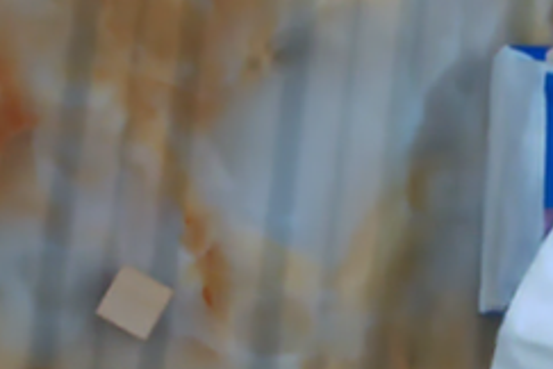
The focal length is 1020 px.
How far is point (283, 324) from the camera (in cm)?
37.1
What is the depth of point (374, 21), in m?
0.382
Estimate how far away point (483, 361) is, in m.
0.369
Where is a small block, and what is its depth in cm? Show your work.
Location: (133, 304)
Edges: (121, 326), (149, 276)
Span in pixels = √((149 - 121)² + (326 - 276)²) = 57 px
Real span ≈ 2.0 cm
Depth = focal length · real span / span in pixels = 1020 · 2.0 / 57 = 35.8 cm
